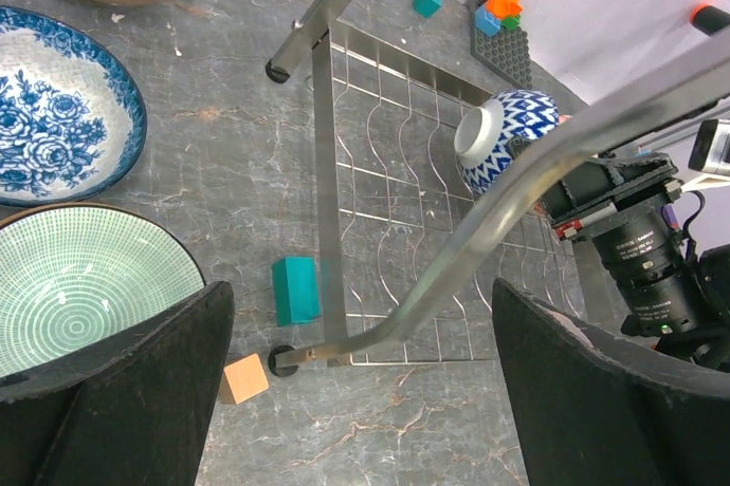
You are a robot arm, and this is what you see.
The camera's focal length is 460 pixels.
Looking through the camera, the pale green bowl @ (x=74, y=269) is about 253 mm away.
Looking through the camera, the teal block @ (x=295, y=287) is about 342 mm away.
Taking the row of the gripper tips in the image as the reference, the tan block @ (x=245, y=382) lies below it.
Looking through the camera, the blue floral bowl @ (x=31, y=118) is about 283 mm away.
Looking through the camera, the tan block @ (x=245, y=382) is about 299 mm away.
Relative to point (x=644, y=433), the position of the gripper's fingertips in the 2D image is higher.
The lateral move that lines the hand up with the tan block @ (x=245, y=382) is 77 mm left.
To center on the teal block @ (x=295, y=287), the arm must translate left.
